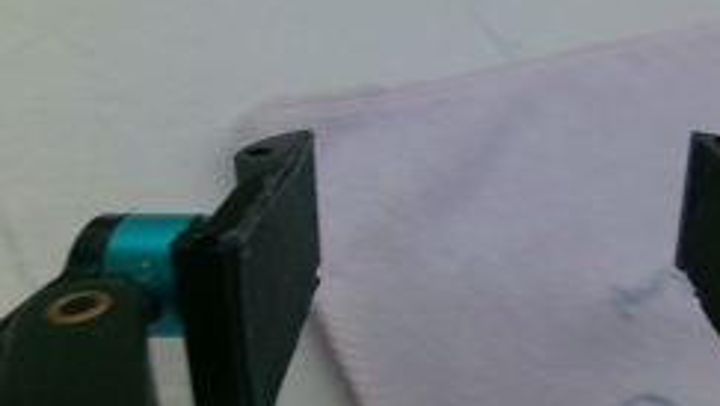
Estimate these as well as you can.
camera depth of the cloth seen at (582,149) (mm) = 184
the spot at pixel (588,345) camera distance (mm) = 145
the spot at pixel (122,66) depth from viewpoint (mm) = 170
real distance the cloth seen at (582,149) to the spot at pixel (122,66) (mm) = 128
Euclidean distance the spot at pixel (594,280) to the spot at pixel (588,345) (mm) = 18
